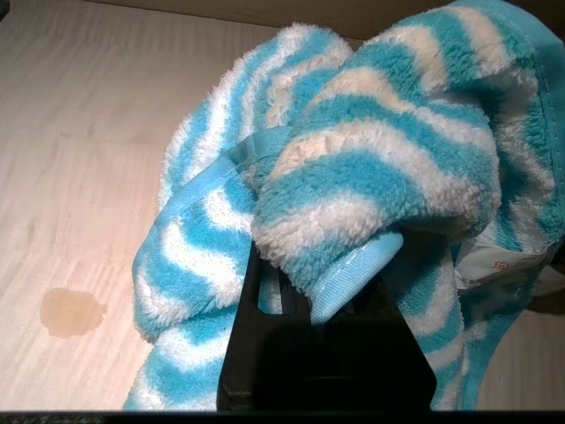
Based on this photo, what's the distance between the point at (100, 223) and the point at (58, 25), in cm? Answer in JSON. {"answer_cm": 29.2}
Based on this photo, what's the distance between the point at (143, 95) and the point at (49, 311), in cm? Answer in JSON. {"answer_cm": 25.2}
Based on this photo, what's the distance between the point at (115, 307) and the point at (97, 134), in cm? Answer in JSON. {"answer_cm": 19.4}
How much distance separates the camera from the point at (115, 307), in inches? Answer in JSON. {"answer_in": 13.0}
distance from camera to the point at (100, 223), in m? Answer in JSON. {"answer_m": 0.365}
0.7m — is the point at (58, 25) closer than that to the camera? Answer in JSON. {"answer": true}
